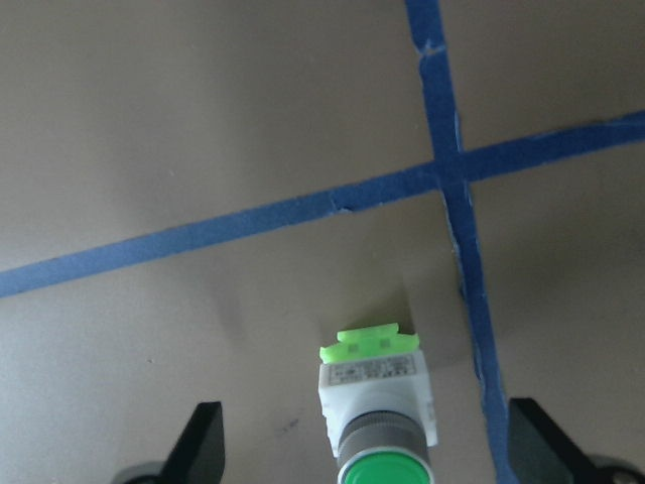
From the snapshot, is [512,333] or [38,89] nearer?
[38,89]

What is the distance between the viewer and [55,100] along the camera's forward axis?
157 millimetres

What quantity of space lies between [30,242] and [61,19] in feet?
0.265

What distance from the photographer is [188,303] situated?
18.2 cm

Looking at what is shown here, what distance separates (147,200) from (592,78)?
0.157m

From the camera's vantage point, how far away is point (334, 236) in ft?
0.561

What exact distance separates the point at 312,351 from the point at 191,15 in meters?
0.128

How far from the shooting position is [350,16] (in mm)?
147

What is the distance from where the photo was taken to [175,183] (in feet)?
0.545

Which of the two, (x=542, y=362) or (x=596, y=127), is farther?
(x=542, y=362)

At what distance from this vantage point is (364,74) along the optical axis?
6.01 inches

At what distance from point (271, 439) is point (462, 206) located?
127mm

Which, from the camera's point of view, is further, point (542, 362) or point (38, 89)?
point (542, 362)

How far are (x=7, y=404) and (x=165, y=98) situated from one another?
0.497ft

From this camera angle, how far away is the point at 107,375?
194 millimetres

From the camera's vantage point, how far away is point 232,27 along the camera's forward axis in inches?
5.87

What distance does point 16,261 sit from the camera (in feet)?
0.583

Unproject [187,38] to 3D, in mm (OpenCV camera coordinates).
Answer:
(-45, -65, 150)

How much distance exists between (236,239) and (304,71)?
64mm

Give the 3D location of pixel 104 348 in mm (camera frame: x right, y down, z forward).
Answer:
(-91, 44, 189)

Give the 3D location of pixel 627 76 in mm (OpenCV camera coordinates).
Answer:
(97, -53, 150)
